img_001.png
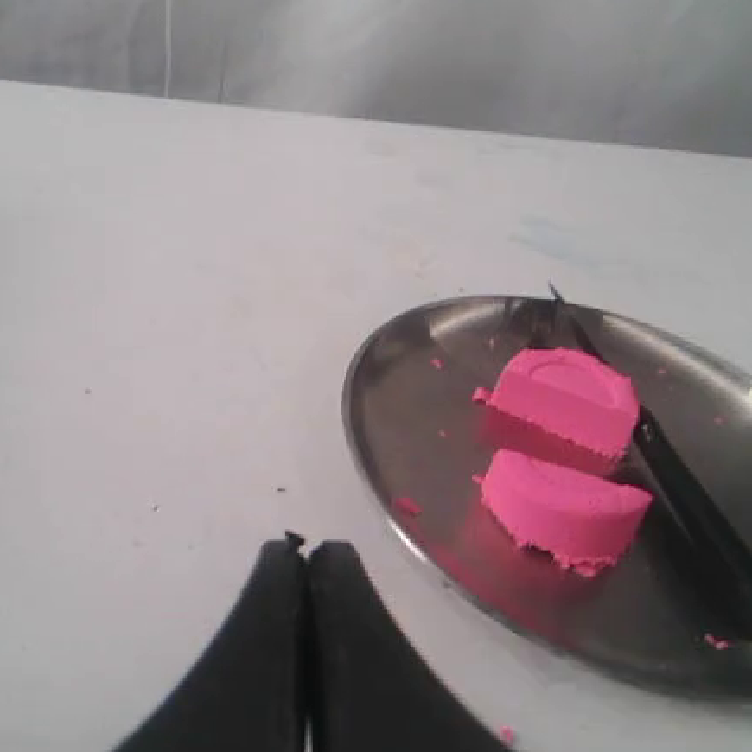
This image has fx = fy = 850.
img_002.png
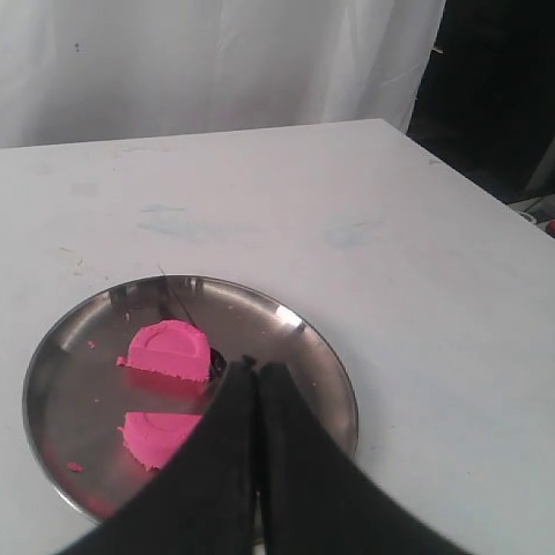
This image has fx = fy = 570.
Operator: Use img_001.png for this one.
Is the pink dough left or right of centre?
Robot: Right.
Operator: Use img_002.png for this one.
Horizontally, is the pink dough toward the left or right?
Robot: Left.
